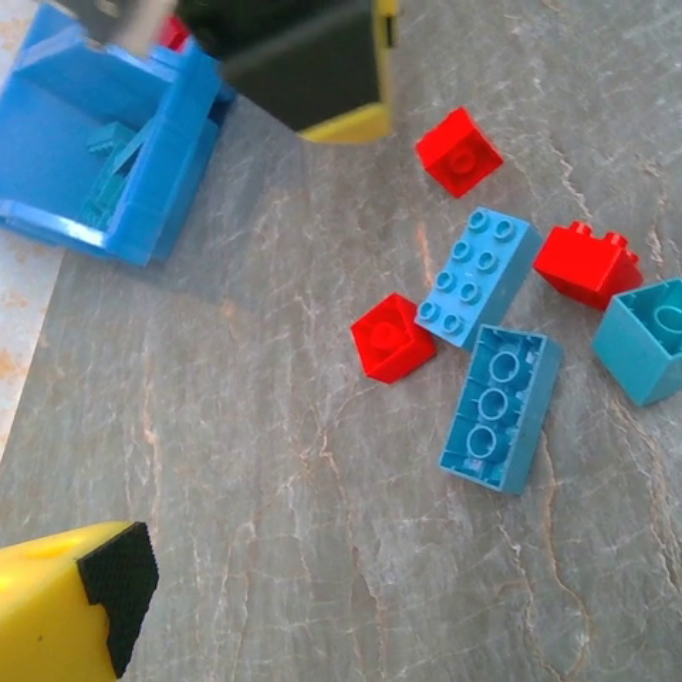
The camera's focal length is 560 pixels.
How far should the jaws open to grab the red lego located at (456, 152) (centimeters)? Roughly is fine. 3
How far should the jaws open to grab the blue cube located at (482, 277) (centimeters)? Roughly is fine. 4
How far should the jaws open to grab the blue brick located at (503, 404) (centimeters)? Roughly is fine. 4
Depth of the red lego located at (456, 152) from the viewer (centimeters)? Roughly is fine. 27
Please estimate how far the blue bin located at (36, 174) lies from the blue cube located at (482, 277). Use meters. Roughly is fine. 0.53
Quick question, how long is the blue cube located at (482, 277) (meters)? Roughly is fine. 0.06
